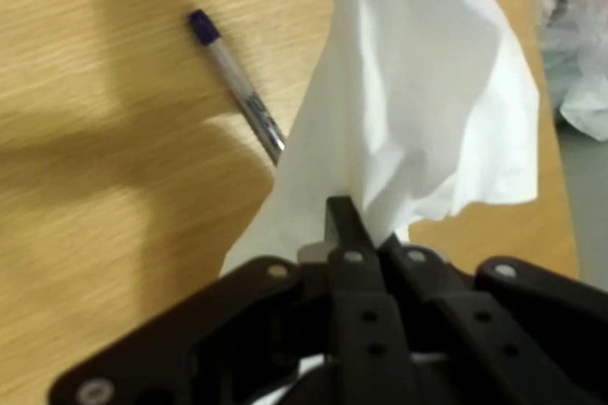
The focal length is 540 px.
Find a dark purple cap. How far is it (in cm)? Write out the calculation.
Location: (200, 22)
Edge pixels: (193, 12), (212, 42)
Apparent size = √((212 − 193)² + (42 − 12)²) = 36 px
Physical size ≈ 1.4 cm
Distance = focal length × physical size ÷ apparent size = 540 × 1.4 ÷ 36 = 21.0 cm
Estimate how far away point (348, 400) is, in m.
0.075
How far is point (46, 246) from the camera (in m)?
0.226
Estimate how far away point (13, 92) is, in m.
0.212
